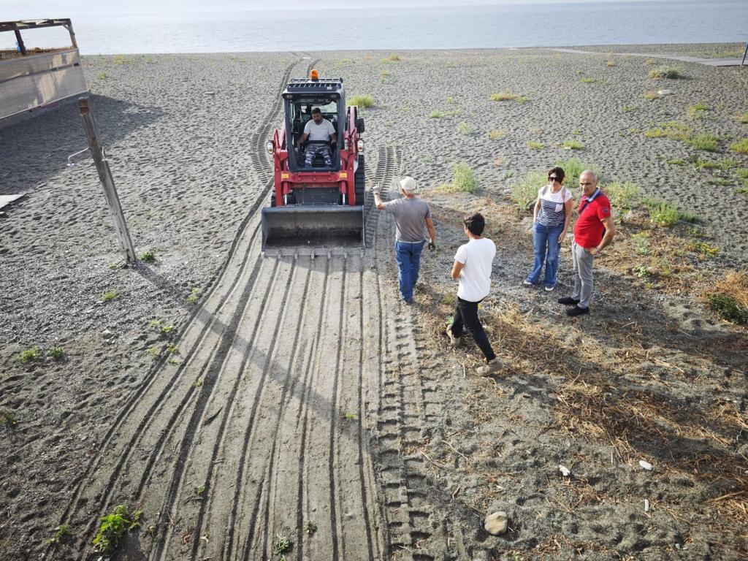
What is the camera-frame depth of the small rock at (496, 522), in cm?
382.8
